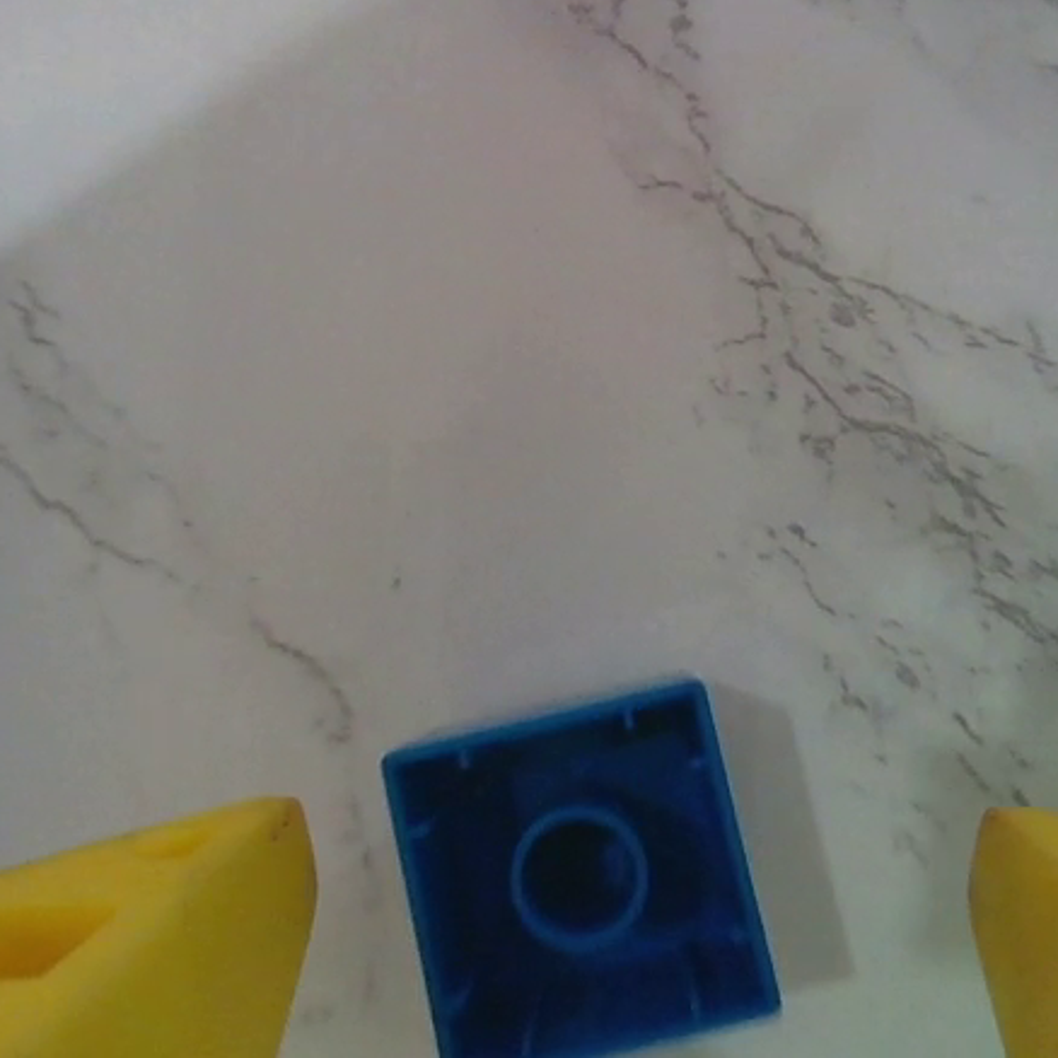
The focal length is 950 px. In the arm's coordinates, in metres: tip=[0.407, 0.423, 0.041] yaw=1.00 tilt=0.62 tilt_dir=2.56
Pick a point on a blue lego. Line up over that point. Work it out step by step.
Blue lego: pixel (585, 919)
Going straight down, the gripper lands at: (643, 853)
Offset right in the image ≈ -0.006 m
Offset up in the image ≈ -0.006 m
Image right, in the arm's axes = (cos(yaw), sin(yaw)) = (cos(1.00), sin(1.00)) = (0.540, 0.841)
Image up, in the arm's axes = (-sin(yaw), cos(yaw)) = (-0.841, 0.540)
Move = offset right × image right + offset up × image up = -0.006 × (0.540, 0.841) + (-0.006) × (-0.841, 0.540) = (0.002, -0.008) m
Target = tip + move = (0.407, 0.423) + (0.002, -0.008) = (0.409, 0.415) m
Distance to move = √(0.002² + (-0.008)²) = 0.008 m
Lined up already (within 0.02 m)? 0.008 < 0.02, so yes
